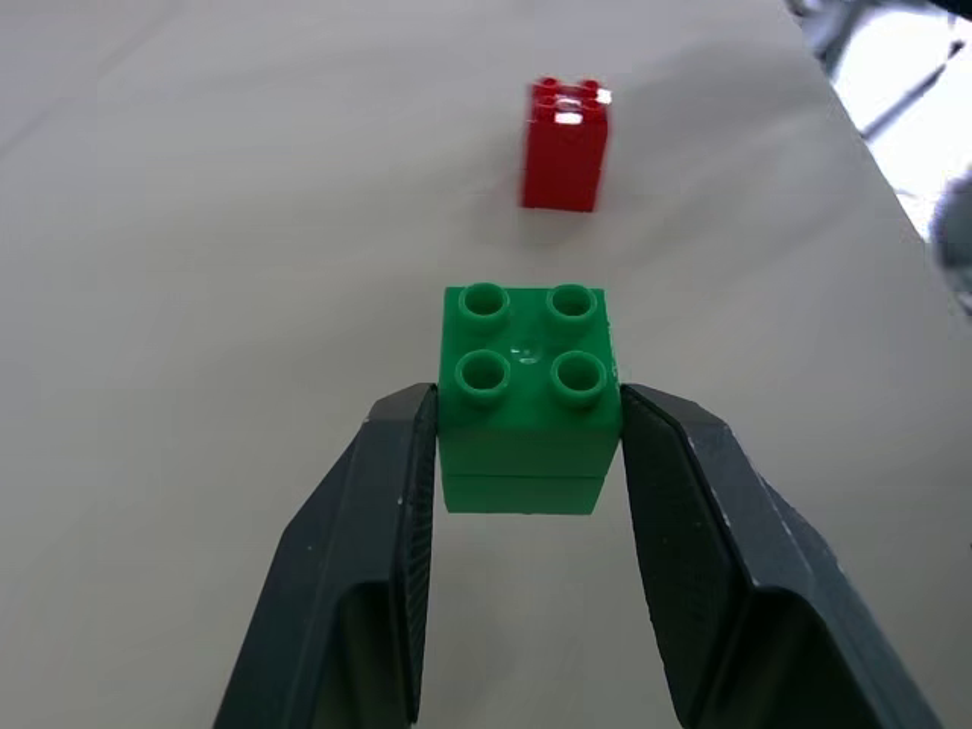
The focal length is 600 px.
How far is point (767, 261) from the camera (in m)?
0.21
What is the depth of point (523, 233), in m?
0.23
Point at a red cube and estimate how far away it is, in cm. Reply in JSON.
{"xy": [568, 114], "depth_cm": 21.5}
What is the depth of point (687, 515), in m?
0.07
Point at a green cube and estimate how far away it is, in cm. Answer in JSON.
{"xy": [527, 372], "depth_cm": 9.9}
